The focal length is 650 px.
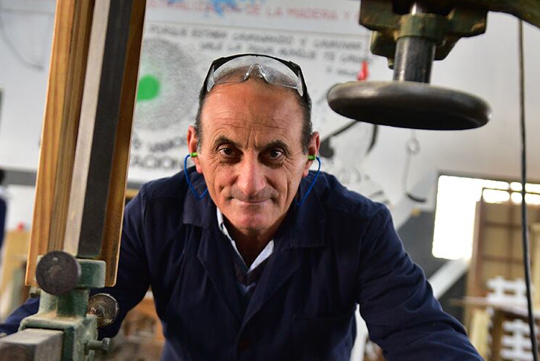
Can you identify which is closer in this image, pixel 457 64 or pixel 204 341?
pixel 204 341

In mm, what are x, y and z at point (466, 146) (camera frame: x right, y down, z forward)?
(1836, -316, 6146)

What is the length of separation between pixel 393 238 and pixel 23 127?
5583mm

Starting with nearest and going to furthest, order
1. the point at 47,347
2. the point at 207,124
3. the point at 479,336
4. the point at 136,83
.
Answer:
the point at 47,347 → the point at 136,83 → the point at 207,124 → the point at 479,336

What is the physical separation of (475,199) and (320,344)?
5.04m

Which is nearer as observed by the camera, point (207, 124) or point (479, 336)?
point (207, 124)

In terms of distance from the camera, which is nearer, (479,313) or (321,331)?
(321,331)

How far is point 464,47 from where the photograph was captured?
6.18 meters

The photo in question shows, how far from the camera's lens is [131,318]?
480 cm

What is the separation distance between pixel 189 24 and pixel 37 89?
1.74 metres

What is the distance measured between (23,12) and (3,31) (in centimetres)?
28

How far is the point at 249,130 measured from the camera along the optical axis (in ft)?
4.09

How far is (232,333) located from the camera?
1.43 meters

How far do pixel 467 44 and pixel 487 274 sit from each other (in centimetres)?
214

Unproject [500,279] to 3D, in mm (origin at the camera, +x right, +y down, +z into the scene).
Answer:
(1926, 832, 5502)

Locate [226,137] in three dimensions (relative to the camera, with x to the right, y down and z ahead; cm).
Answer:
(-9, -8, 126)

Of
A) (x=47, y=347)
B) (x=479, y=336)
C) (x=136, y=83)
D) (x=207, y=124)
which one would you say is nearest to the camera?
(x=47, y=347)

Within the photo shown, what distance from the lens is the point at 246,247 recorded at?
1.53 meters

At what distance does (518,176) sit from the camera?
612cm

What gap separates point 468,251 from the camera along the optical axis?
6134 millimetres

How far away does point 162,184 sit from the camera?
1538 millimetres

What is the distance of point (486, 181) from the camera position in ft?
20.2

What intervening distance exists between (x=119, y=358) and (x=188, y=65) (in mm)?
3079
